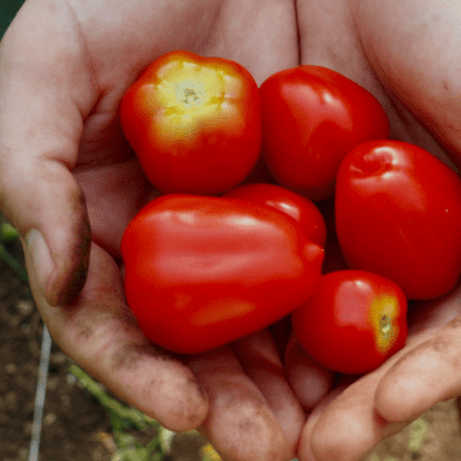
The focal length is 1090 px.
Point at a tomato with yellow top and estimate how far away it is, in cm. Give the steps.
Pixel: (193, 123)
Edge pixels: (158, 59), (229, 188)
Size in the image = √((229 − 158)² + (188 − 59)²) = 147 px
Physical size ≈ 4.8 cm
Distance = focal length × physical size / size in the image = 1090 × 4.8 / 147 = 35.6 cm
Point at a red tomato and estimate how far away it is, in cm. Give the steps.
Pixel: (213, 270)
Edge pixels: (124, 277), (321, 260)
Size in the image = √((321 − 124)² + (277 − 260)²) = 198 px
Physical size ≈ 5.9 cm
Distance = focal length × physical size / size in the image = 1090 × 5.9 / 198 = 32.5 cm
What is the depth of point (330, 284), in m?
0.34
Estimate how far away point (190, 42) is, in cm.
40.4
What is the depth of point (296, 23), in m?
0.45
